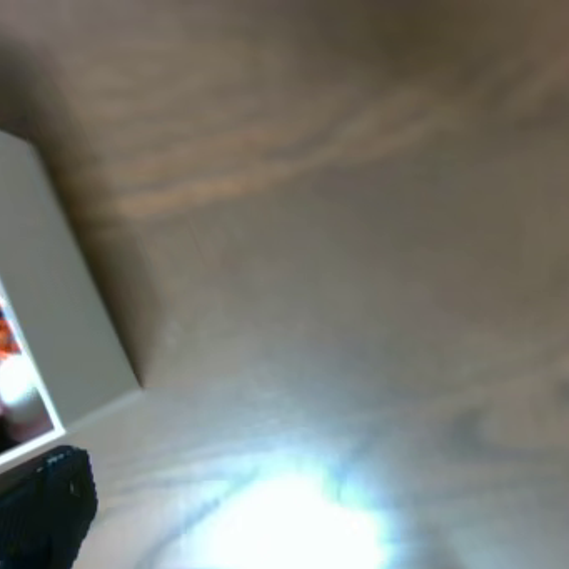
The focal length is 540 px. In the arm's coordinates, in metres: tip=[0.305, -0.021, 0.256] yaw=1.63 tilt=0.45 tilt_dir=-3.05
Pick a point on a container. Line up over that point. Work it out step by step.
Container: pixel (30, 266)
Spot straight below the gripper: (349, 357)
Error right in the picture ≈ -0.177 m
Error up in the picture ≈ 0.055 m
Picture right, in the arm's axes = (cos(yaw), sin(yaw)) = (cos(1.63), sin(1.63)) = (-0.059, 0.998)
Picture up, in the arm's axes = (-sin(yaw), cos(yaw)) = (-0.998, -0.059)
Move = error right * picture right + error up * picture up = -0.177 * (-0.059, 0.998) + 0.055 * (-0.998, -0.059) = (-0.044, -0.180) m
Target = tip + move = (0.305, -0.021) + (-0.044, -0.180) = (0.261, -0.201) m
Length of the move = sqrt((-0.044)^2 + (-0.180)^2) = 0.185 m
Lined up before moving (within 0.02 m)? 0.185 >= 0.02, so no
